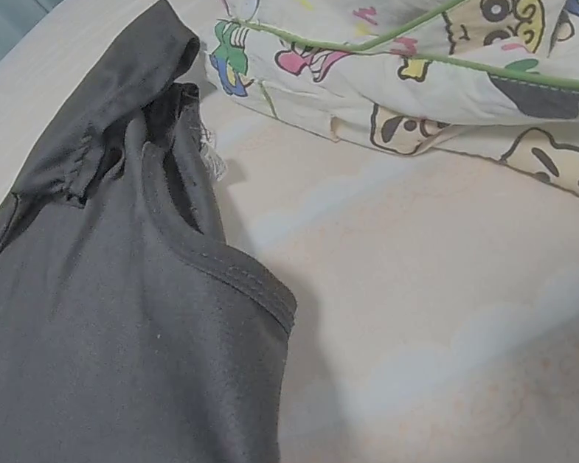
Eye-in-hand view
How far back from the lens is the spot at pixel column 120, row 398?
It's 128 millimeters away.
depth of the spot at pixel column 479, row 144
134 millimeters.
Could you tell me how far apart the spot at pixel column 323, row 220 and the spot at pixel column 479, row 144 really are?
About 65 millimeters apart.
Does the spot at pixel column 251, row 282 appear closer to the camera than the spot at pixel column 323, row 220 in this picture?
yes
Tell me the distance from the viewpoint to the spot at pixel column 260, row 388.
Its depth is about 103 millimeters.
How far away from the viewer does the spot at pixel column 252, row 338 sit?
114 millimeters from the camera.
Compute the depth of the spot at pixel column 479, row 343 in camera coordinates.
107 millimeters or so.
